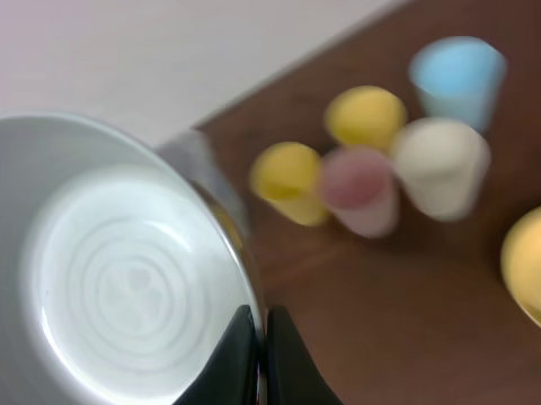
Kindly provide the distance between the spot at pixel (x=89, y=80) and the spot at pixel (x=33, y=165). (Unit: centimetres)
43.3
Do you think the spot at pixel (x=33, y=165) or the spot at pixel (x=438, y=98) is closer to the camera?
spot at pixel (x=33, y=165)
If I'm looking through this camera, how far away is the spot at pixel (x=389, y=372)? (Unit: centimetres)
33.8
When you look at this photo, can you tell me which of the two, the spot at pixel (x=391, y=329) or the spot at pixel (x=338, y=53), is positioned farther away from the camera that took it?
spot at pixel (x=338, y=53)
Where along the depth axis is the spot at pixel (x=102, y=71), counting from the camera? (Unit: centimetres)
49.3
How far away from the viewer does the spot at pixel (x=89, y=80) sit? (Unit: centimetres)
49.8
